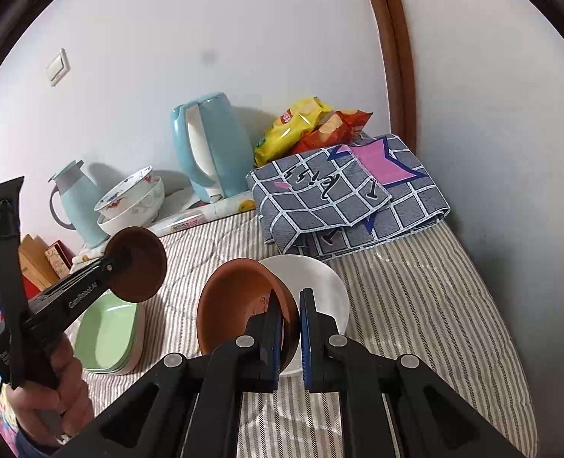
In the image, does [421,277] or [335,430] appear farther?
[421,277]

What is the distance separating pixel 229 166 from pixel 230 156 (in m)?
0.020

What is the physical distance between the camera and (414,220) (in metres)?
0.272

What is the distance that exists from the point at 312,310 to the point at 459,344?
202 millimetres

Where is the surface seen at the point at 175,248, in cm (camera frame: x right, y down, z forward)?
(-19.7, 3.5, 39.7)

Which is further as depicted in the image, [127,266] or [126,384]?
[126,384]

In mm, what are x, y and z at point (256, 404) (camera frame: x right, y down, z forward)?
(-28, 175, 183)

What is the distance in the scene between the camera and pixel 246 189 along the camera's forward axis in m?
0.444

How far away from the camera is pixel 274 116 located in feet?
1.621

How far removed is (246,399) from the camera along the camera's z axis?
189mm

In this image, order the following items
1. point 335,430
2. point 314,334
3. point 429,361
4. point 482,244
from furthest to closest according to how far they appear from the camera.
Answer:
point 482,244 → point 429,361 → point 335,430 → point 314,334

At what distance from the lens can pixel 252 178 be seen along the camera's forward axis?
360mm

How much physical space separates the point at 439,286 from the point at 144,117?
2.175ft

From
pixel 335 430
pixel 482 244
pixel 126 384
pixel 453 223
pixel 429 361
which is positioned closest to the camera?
pixel 335 430

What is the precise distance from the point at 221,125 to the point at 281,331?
1.266 feet

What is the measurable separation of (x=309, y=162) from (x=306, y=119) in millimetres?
114

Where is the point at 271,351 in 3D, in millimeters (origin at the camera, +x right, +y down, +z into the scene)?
(-4, 42, 73)

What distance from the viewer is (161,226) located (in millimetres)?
423

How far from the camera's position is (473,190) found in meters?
0.320

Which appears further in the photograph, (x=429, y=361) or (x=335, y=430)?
(x=429, y=361)

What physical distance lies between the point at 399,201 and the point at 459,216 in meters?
0.226

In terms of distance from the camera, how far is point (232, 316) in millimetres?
134

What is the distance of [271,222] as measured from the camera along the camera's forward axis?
0.967 feet
